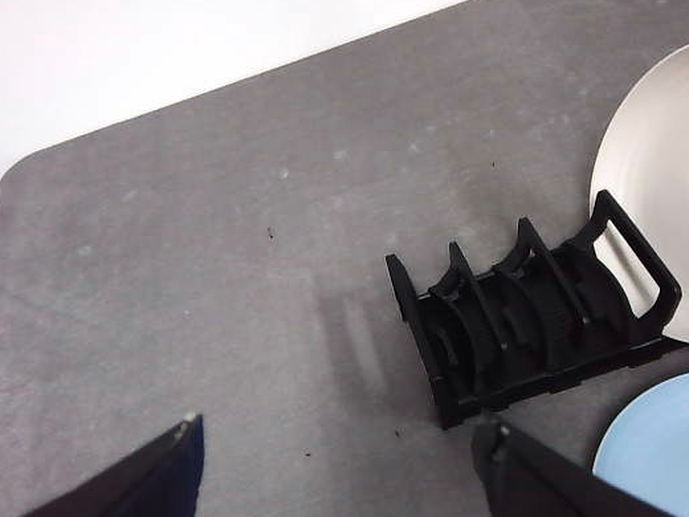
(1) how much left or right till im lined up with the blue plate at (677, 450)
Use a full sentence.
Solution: With respect to the gripper tips, the lateral displacement of the blue plate is 23.0 cm to the right.
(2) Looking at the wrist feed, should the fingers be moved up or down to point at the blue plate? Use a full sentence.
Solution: Pointing the TCP at the blue plate means moving it in the image down.
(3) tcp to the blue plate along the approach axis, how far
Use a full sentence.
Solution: Along the tool axis, the blue plate sits beyond the tool tip by 23.9 cm.
